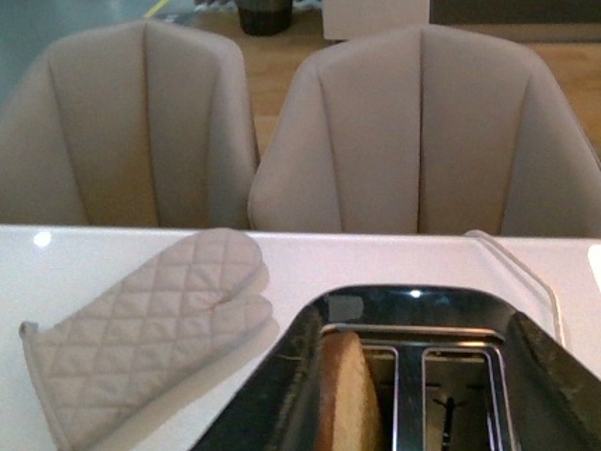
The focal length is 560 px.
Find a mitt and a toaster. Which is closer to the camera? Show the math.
Mitt: at (141, 332), depth ≈ 54.1 cm
Toaster: at (407, 305), depth ≈ 35.2 cm
Compare the depths: 35.2 < 54.1
Closer to the camera: toaster
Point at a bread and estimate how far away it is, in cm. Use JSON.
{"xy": [343, 434], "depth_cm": 25.3}
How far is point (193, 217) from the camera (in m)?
0.90
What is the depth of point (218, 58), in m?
0.84
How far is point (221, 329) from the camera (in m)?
0.55
